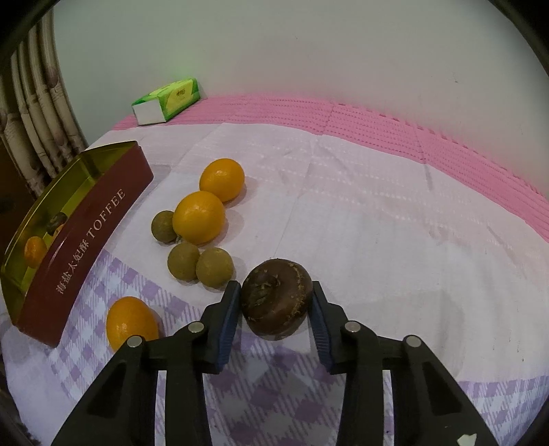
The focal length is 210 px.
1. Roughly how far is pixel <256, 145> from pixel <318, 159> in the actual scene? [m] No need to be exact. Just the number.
0.08
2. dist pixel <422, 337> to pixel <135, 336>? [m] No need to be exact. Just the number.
0.16
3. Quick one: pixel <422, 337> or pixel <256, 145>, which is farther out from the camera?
pixel <256, 145>
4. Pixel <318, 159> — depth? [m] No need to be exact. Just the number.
0.21
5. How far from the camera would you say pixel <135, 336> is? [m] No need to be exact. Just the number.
0.06
